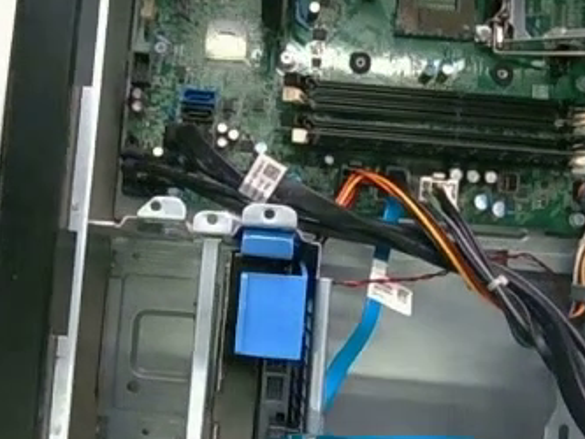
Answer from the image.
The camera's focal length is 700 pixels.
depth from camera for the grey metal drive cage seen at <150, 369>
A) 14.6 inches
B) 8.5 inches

A

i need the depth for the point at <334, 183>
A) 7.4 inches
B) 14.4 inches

B

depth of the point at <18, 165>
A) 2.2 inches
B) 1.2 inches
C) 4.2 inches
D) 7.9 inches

D

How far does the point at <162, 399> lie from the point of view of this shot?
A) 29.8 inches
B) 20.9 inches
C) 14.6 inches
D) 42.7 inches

C

